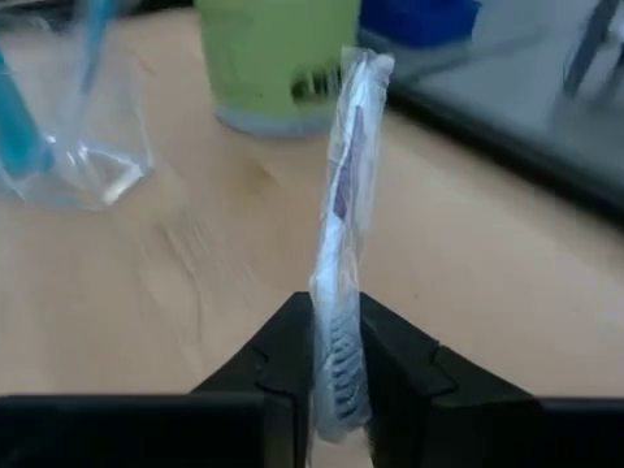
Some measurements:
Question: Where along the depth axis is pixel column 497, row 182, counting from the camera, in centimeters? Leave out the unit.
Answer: 24.5

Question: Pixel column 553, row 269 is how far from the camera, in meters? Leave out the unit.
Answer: 0.196

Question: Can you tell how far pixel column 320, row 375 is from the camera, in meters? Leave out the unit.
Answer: 0.087

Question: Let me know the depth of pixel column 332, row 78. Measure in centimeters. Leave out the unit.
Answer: 26.4

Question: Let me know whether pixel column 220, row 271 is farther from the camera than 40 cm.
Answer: No.

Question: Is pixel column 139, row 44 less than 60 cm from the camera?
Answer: Yes.

